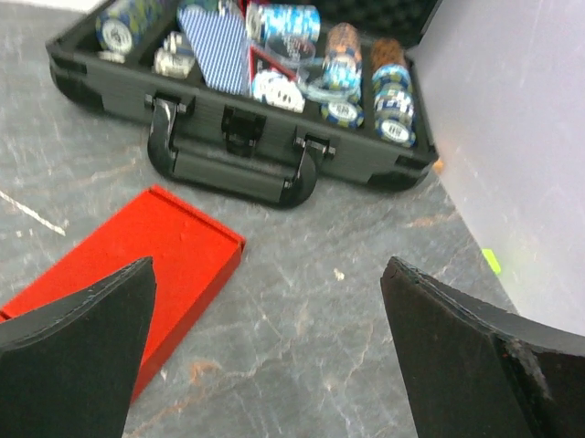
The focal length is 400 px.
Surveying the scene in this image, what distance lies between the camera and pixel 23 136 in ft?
1.014

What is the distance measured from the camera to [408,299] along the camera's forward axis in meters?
0.123

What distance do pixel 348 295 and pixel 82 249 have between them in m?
0.185

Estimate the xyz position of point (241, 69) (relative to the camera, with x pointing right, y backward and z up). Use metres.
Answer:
(-0.045, -0.350, 0.133)

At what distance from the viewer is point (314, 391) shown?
0.243 m

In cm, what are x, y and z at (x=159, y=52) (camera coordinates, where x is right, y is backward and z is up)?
(-12.0, -35.0, 15.1)

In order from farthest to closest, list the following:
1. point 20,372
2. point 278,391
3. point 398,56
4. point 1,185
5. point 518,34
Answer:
point 398,56 > point 518,34 > point 1,185 > point 278,391 > point 20,372

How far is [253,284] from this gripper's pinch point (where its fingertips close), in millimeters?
136

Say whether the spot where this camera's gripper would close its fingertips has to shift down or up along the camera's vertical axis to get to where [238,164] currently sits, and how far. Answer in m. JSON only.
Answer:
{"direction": "up", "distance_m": 0.061}

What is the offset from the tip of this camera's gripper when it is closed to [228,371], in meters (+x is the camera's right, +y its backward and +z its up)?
(-0.029, -0.087, -0.075)

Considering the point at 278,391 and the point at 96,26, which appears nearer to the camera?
the point at 278,391

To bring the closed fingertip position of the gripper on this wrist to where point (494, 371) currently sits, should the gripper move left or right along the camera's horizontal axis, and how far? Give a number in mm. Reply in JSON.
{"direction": "right", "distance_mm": 48}

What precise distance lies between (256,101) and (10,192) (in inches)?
7.70

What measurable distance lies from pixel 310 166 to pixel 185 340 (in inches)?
6.46

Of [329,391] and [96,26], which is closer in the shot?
[329,391]

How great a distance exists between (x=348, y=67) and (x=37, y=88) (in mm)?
291

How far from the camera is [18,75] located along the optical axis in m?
0.354

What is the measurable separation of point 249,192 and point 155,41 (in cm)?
17.0

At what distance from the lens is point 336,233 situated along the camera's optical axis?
333 millimetres

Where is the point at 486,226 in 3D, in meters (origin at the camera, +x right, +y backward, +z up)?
(0.196, -0.408, -0.008)

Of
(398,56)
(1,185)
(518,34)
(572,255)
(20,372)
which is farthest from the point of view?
(398,56)

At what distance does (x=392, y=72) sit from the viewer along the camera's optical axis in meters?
0.397

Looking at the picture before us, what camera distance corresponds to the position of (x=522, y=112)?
1.227 feet

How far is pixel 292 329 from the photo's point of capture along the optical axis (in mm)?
266

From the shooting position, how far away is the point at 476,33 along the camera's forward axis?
0.429 m

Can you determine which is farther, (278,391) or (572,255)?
(572,255)

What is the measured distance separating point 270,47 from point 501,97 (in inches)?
9.12
